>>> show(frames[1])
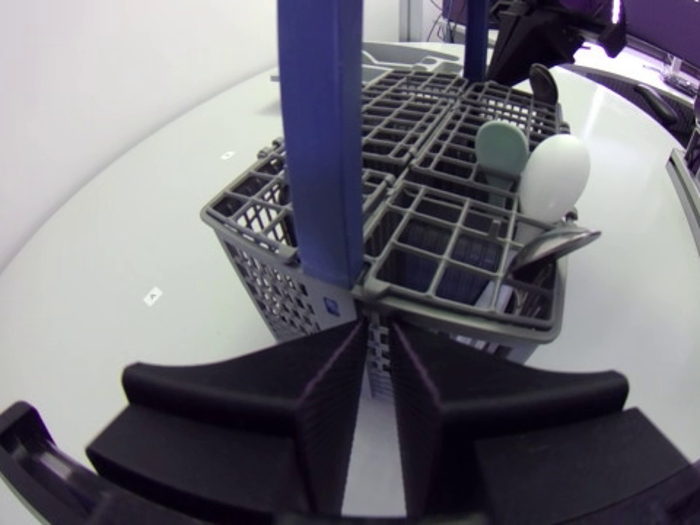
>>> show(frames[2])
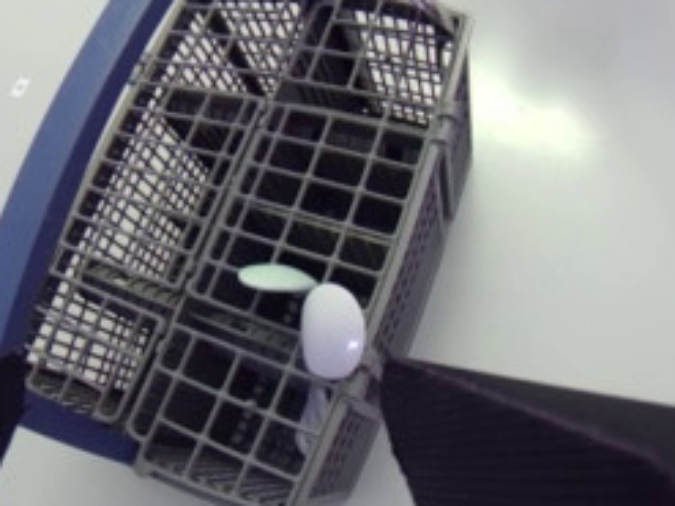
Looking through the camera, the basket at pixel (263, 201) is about 23.8cm away.
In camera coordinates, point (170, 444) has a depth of 21.6cm.
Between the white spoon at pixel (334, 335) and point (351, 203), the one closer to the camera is the white spoon at pixel (334, 335).
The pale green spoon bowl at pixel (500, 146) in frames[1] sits 12.5cm from the camera.
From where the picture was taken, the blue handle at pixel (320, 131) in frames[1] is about 7.4cm away.
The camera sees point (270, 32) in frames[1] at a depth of 67.7cm.
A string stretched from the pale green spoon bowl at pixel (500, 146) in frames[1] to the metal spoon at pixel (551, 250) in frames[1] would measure 5.8cm.
